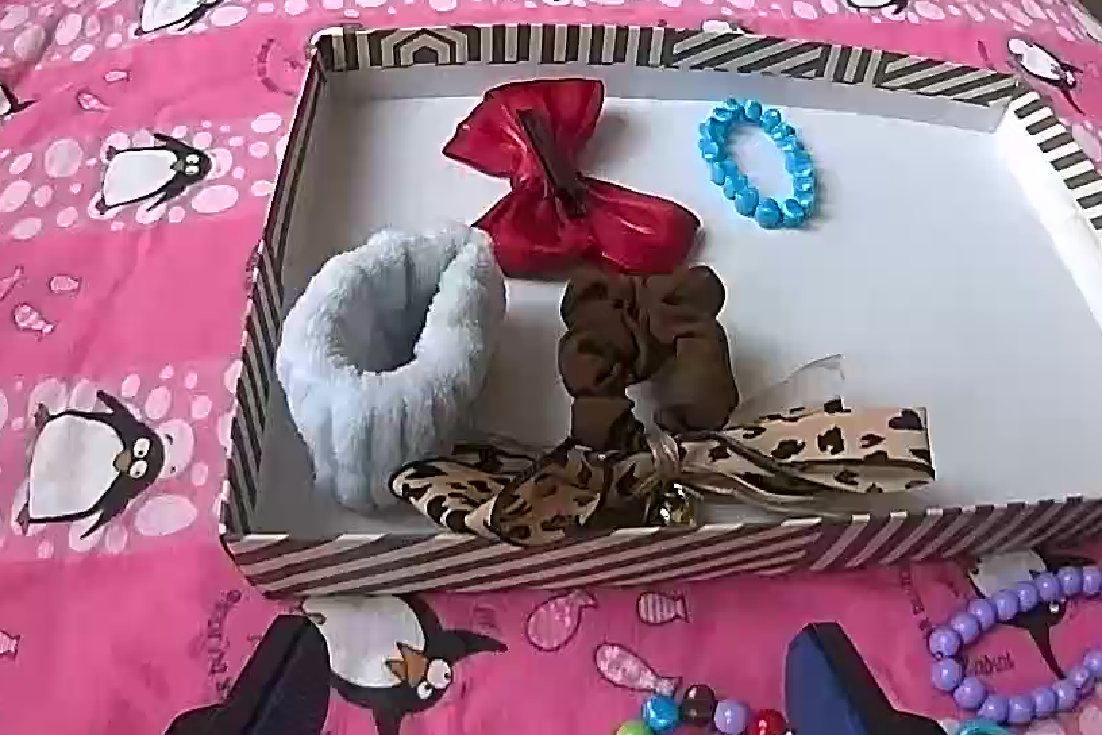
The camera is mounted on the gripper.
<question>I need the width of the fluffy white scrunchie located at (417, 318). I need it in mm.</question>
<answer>52</answer>
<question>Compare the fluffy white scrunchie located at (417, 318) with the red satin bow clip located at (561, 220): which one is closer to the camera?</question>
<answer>fluffy white scrunchie</answer>
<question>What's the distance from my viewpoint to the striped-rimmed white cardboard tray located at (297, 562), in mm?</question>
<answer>196</answer>
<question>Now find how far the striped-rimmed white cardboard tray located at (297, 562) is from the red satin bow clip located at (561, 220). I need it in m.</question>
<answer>0.151</answer>
